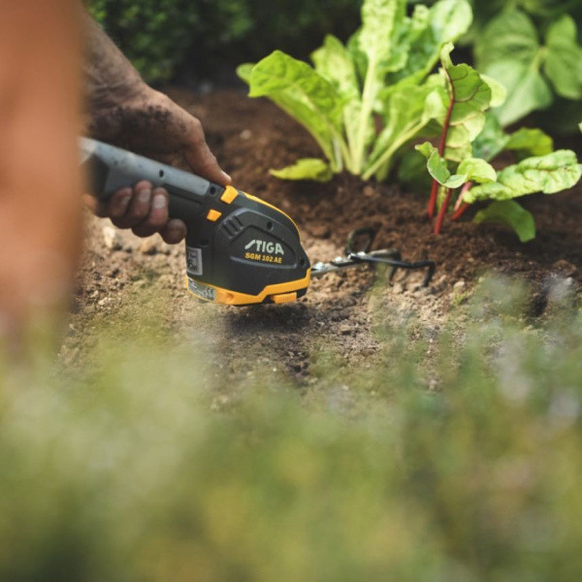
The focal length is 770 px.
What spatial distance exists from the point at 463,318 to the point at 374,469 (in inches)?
47.5

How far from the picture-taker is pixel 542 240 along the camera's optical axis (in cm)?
298

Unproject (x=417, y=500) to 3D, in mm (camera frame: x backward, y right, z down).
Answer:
(-1488, 244, 402)

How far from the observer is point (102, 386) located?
5.25ft

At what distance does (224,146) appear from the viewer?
12.0 ft

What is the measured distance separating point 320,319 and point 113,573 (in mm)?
1424

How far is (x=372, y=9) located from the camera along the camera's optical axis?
3.12 m

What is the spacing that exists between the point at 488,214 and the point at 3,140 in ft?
6.05

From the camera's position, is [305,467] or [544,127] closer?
[305,467]

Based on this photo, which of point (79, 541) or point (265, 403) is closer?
point (79, 541)

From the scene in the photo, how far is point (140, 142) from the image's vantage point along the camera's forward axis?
2355 millimetres

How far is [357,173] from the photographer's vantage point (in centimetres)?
331

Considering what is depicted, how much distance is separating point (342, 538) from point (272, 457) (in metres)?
0.23

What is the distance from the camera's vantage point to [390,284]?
9.20 feet

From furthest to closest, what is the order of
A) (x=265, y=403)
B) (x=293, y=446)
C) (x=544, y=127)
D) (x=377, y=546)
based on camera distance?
(x=544, y=127), (x=265, y=403), (x=293, y=446), (x=377, y=546)

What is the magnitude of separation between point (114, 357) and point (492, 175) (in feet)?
4.82

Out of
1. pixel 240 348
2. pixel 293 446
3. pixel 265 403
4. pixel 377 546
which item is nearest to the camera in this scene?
pixel 377 546

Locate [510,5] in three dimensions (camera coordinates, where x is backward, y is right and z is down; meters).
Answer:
(-3.88, 1.10, -1.43)

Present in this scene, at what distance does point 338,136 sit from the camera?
10.6 ft

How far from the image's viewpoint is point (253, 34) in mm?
4344

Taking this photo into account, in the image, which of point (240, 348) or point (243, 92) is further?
point (243, 92)

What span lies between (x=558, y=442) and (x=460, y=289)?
4.02ft

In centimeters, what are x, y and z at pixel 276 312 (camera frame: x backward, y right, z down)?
(-256, -5, 7)
